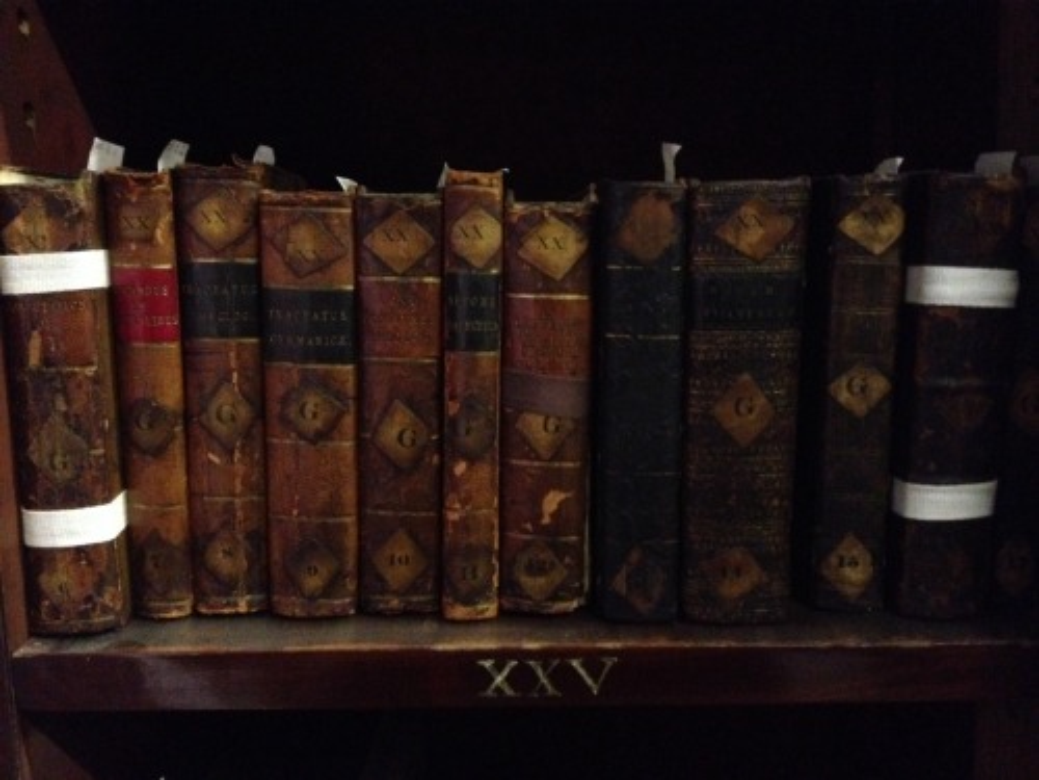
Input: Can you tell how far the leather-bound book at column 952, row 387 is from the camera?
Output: 26.2 in.
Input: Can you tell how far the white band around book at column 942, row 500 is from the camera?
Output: 26.4 in.
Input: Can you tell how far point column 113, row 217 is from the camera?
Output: 25.8 in.
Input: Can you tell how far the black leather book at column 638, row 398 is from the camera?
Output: 26.2 in.
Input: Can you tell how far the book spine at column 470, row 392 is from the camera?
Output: 26.2 in.
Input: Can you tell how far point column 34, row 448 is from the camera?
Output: 25.8 in.
